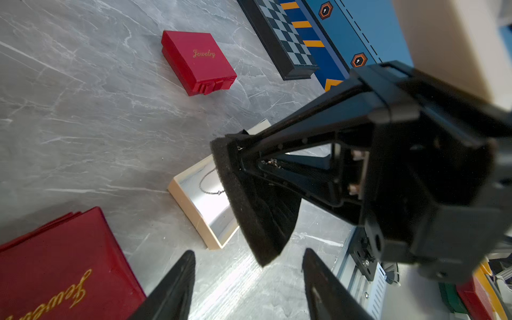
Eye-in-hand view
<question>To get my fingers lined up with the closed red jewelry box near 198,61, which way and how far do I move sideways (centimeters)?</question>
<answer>7.6 centimeters left</answer>
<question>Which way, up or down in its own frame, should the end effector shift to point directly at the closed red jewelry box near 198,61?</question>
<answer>up</answer>
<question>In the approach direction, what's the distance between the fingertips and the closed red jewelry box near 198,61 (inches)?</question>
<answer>9.1 inches</answer>
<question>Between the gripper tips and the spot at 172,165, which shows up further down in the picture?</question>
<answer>the gripper tips</answer>
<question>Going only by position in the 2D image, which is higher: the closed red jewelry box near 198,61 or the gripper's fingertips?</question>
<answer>the closed red jewelry box near 198,61</answer>
